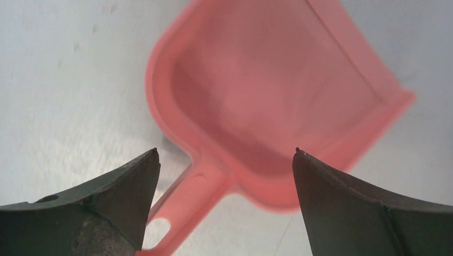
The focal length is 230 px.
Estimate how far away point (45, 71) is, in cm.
13.5
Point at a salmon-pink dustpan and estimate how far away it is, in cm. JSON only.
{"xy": [271, 82], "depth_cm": 14.9}
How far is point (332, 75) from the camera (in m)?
0.15
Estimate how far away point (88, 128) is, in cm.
14.9
